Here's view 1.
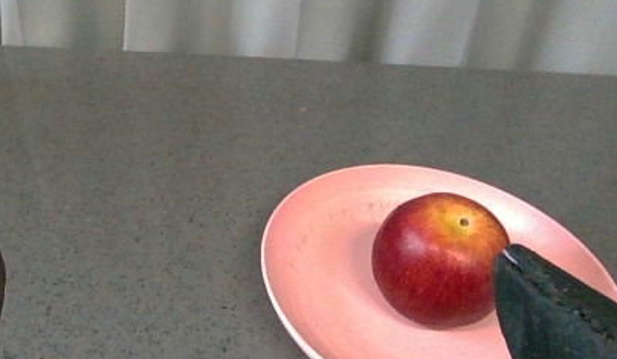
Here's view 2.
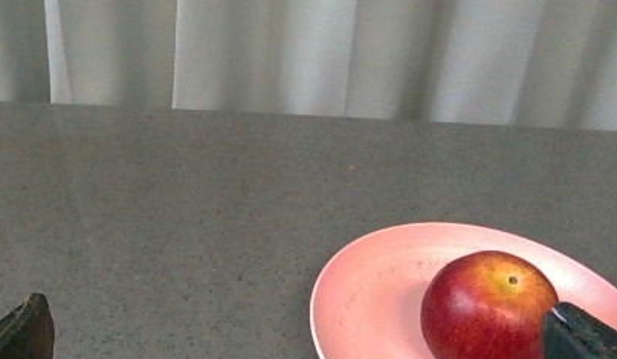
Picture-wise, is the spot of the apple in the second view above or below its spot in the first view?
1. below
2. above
1.

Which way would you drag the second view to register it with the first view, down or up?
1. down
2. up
2.

